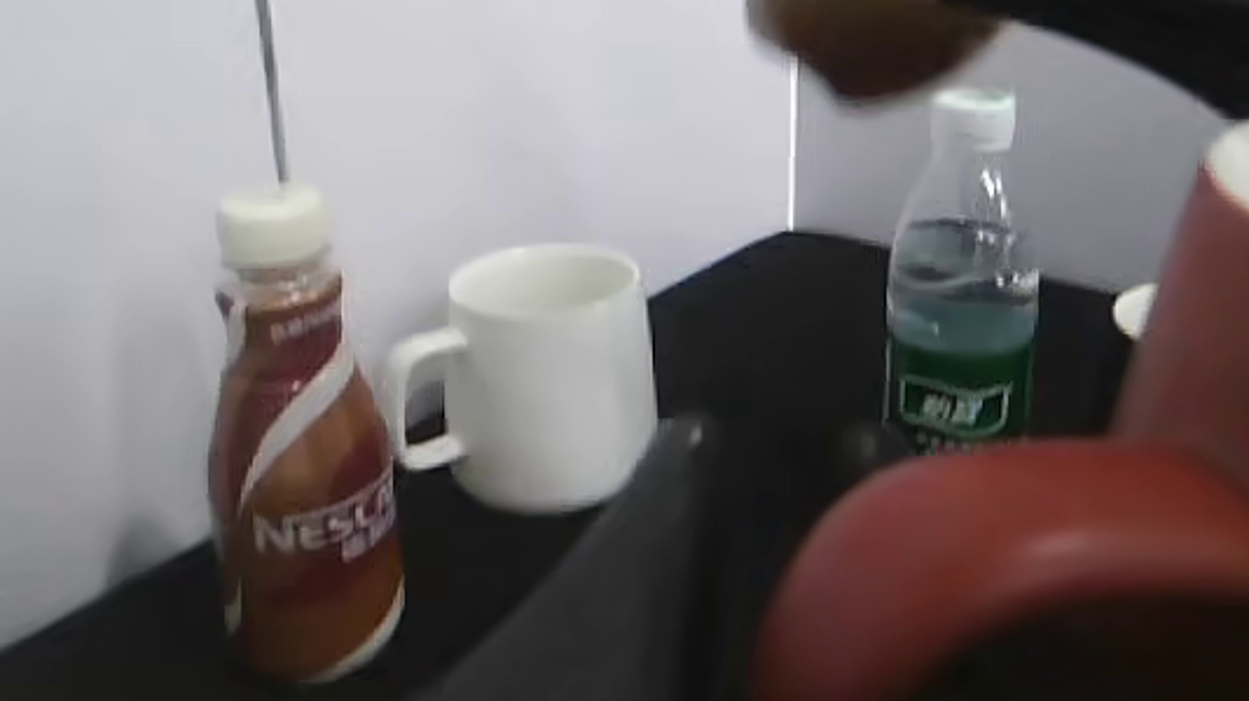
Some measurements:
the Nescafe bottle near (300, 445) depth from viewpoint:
36.4 centimeters
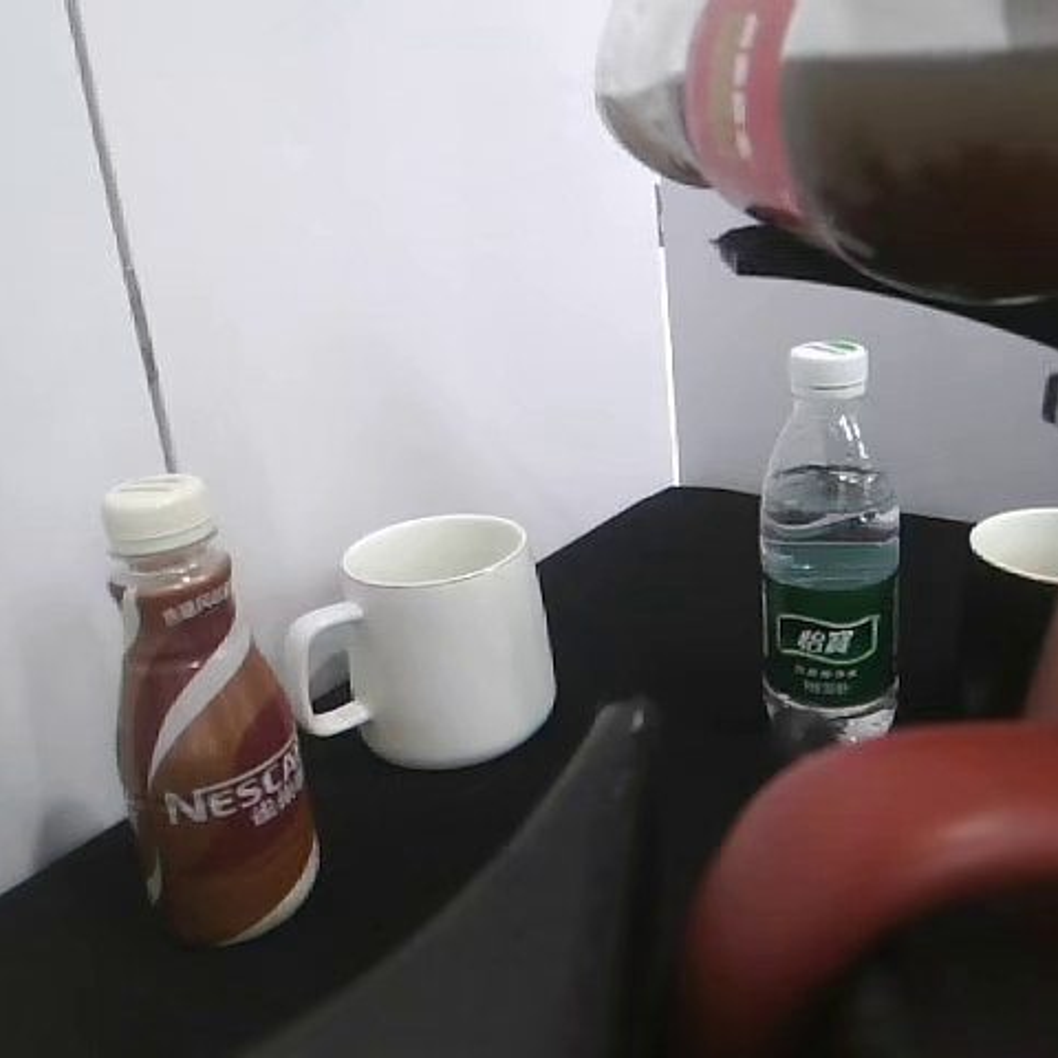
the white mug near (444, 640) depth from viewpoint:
46.4 centimeters
